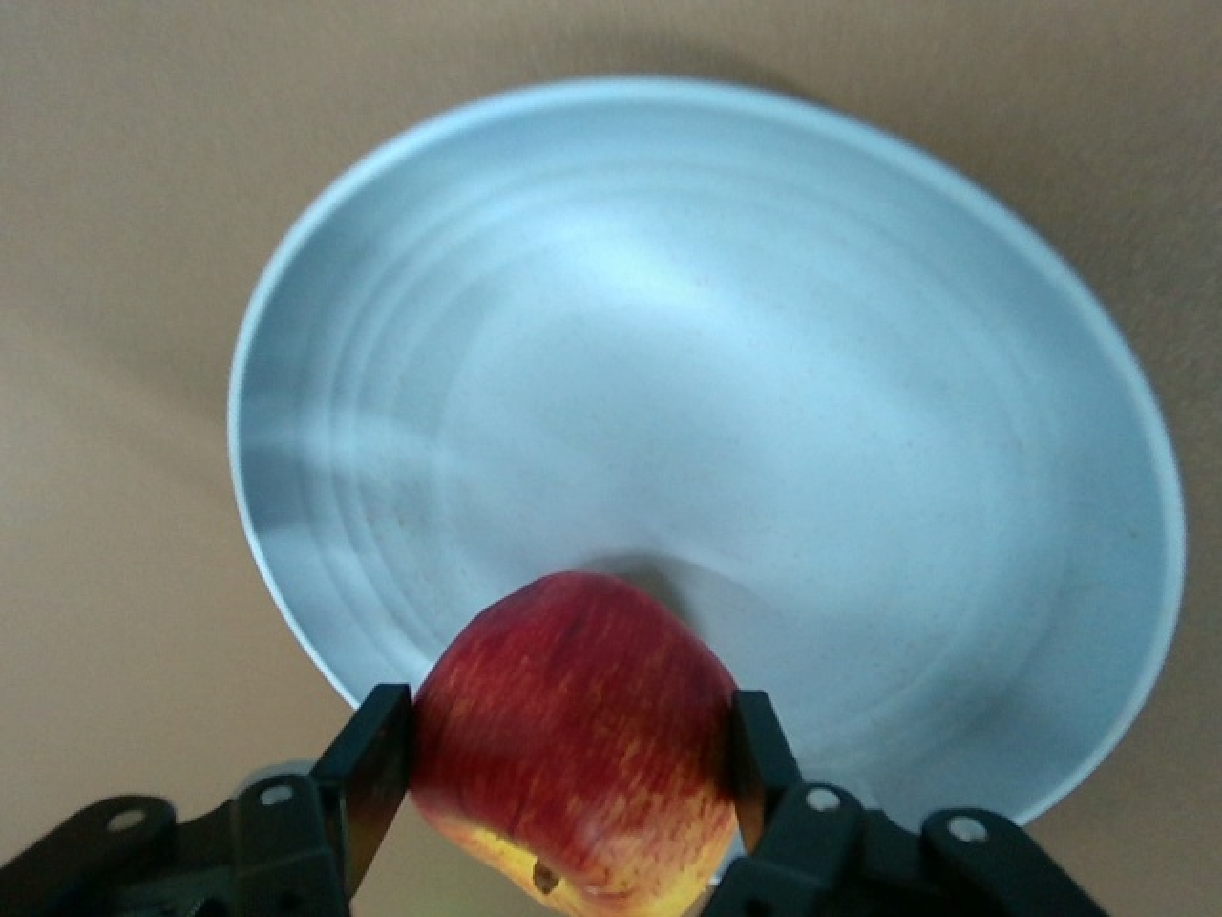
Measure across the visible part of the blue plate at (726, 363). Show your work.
Actual size ≈ 17.8 cm
Edges: (241, 329), (1185, 536)
Apparent size = √((1185 − 241)² + (536 − 329)²) = 966 px
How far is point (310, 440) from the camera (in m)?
0.18
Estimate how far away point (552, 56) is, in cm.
13.8
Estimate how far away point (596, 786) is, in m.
0.13
